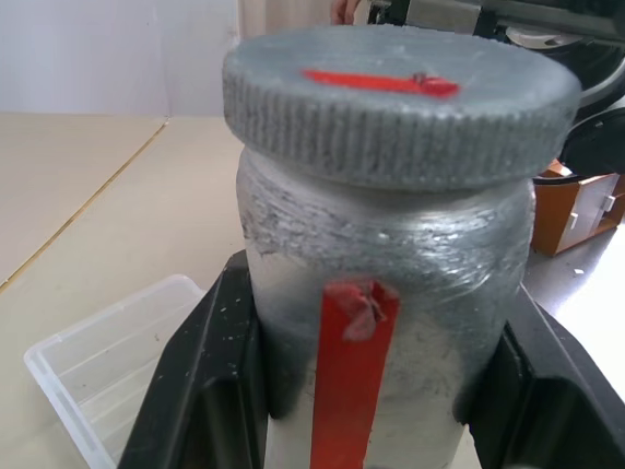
depth of point (488, 441)	6.9 cm
nearer item, point (122, 403) vs point (478, 419)	point (478, 419)
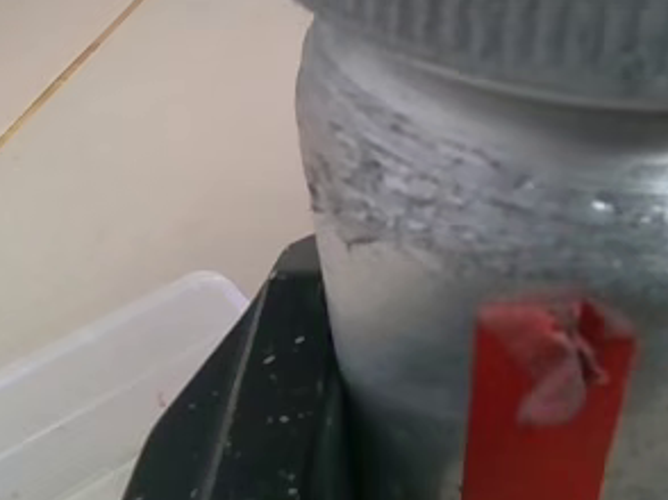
depth of point (337, 346)	7.0 cm
nearer item, point (416, 153) vs point (285, 305)	point (416, 153)
